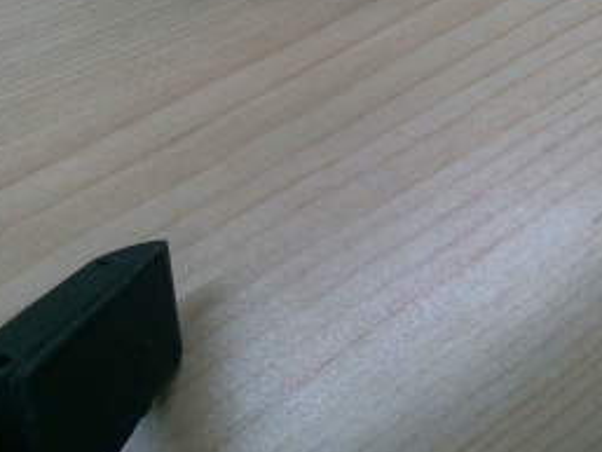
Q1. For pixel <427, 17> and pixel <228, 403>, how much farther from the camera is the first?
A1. ~5.4 centimeters.

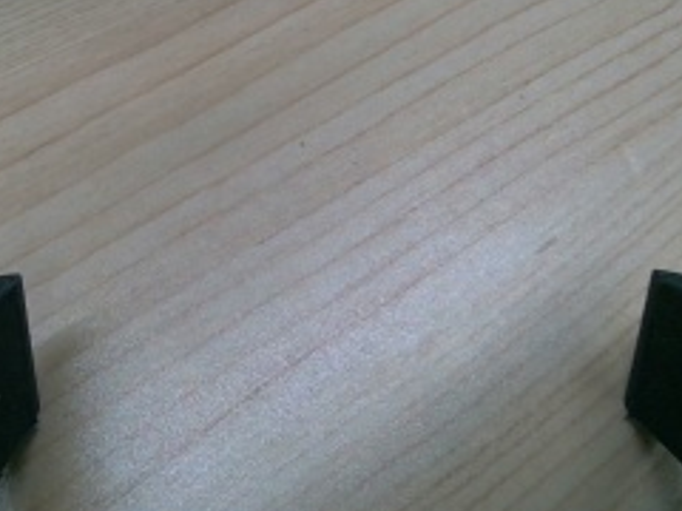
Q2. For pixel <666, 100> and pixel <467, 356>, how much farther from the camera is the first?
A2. ~4.3 centimeters.

